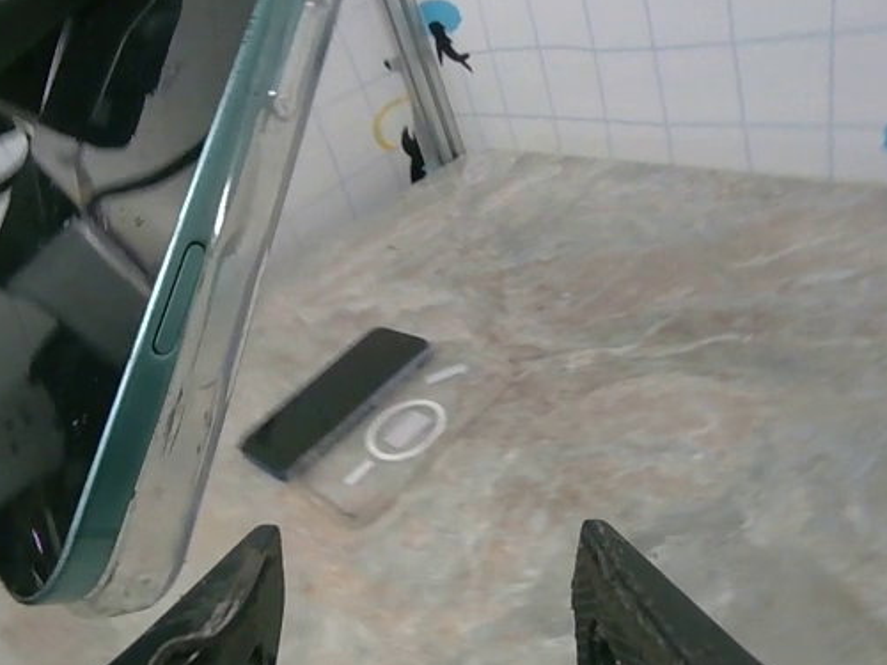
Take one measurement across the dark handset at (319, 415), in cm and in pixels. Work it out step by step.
Real size ≈ 14.6 cm
Opposite edges: (260, 467), (409, 336)
Apparent size = √((409 - 260)² + (467 - 336)²) = 198 px
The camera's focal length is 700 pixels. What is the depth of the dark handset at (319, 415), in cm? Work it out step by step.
Distance = focal length × real size / apparent size = 700 × 14.6 / 198 = 51.6 cm
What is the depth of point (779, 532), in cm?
30.5
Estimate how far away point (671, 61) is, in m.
0.61
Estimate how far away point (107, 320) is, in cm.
10.5
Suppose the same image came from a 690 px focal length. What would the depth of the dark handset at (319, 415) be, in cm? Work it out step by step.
Distance = focal length × real size / apparent size = 690 × 14.6 / 198 = 50.9 cm
